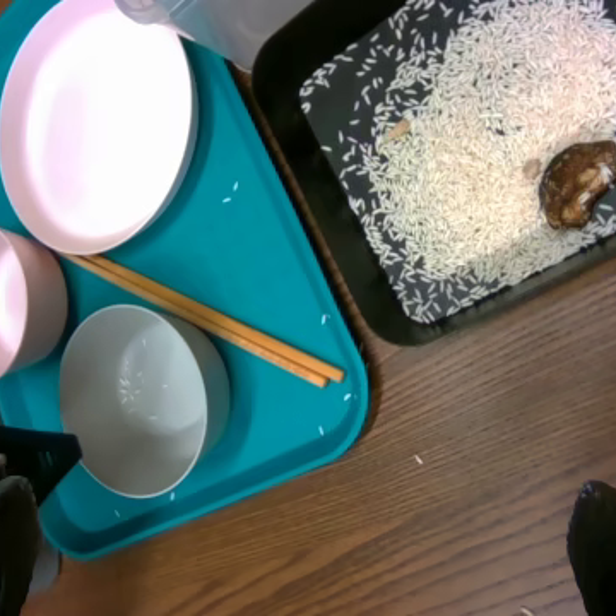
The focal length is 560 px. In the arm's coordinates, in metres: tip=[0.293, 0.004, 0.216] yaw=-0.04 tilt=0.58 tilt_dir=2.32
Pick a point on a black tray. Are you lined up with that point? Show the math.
Black tray: at (337, 31)
Going straight down, the gripper lands at: (478, 359)
Offset right in the picture ≈ -0.077 m
Offset up in the picture ≈ 0.183 m
Picture right, in the arm's axes = (cos(yaw), sin(yaw)) = (cos(-0.04), sin(-0.04)) = (0.999, -0.040)
Picture up, in the arm's axes = (-sin(yaw), cos(yaw)) = (0.040, 0.999)
Move = offset right * picture right + offset up * picture up = -0.077 * (0.999, -0.040) + 0.183 * (0.040, 0.999) = (-0.070, 0.186) m
Goal = tip + move = (0.293, 0.004) + (-0.070, 0.186) = (0.223, 0.190) m
Distance to move = sqrt((-0.070)^2 + 0.186^2) = 0.199 m
Lined up (within 0.02 m)? 0.199 >= 0.02, so no
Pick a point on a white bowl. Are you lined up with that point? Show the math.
White bowl: at (98, 93)
Going straight down, the gripper lands at: (478, 359)
Offset right in the picture ≈ -0.269 m
Offset up in the picture ≈ 0.179 m
Picture right, in the arm's axes = (cos(yaw), sin(yaw)) = (cos(-0.04), sin(-0.04)) = (0.999, -0.040)
Picture up, in the arm's axes = (-sin(yaw), cos(yaw)) = (0.040, 0.999)
Move = offset right * picture right + offset up * picture up = -0.269 * (0.999, -0.040) + 0.179 * (0.040, 0.999) = (-0.262, 0.190) m
Goal = tip + move = (0.293, 0.004) + (-0.262, 0.190) = (0.031, 0.194) m
Distance to move = sqrt((-0.262)^2 + 0.190^2) = 0.324 m
Lined up (within 0.02 m)? 0.324 >= 0.02, so no
